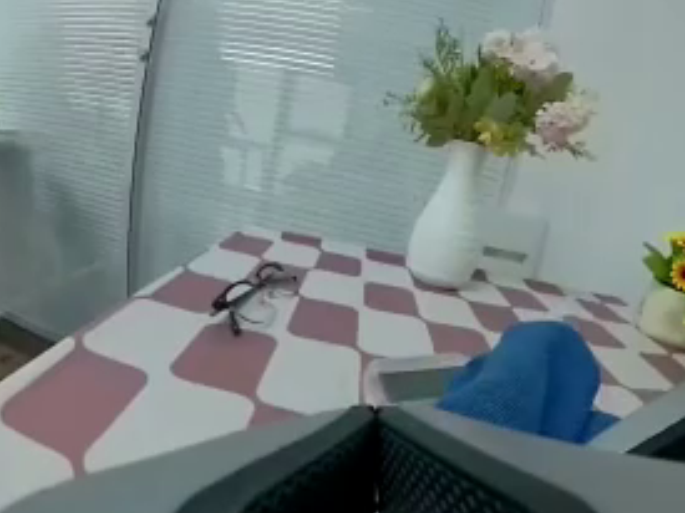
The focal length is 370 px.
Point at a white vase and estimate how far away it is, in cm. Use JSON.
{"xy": [449, 220], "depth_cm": 49.2}
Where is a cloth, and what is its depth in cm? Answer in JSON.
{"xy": [529, 379], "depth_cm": 14.5}
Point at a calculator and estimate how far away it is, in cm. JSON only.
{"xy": [422, 384], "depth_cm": 23.7}
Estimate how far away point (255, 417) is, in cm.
20.6
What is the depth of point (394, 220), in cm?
100.7
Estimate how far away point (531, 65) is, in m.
0.374
